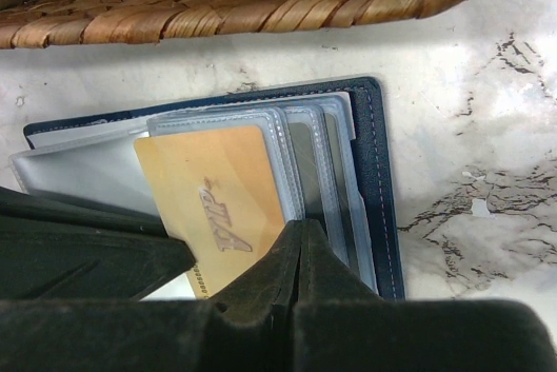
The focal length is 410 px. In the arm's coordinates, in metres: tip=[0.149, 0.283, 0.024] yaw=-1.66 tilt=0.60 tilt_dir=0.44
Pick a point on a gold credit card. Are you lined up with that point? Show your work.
Gold credit card: at (211, 176)
Spot straight below the gripper: (320, 213)
Gap right in the image ≈ -0.038 m
Gap up in the image ≈ 0.017 m
Image right, in the arm's axes = (cos(yaw), sin(yaw)) = (cos(-1.66), sin(-1.66)) = (-0.089, -0.996)
Image up, in the arm's axes = (-sin(yaw), cos(yaw)) = (0.996, -0.089)
Move = gap right × image right + gap up × image up = -0.038 × (-0.089, -0.996) + 0.017 × (0.996, -0.089) = (0.020, 0.036) m
New position = tip + move = (0.149, 0.283) + (0.020, 0.036) = (0.169, 0.319) m
Distance to move = √(0.020² + 0.036²) = 0.041 m
Lined up (within 0.02 m)? 0.041 ≥ 0.02, so no
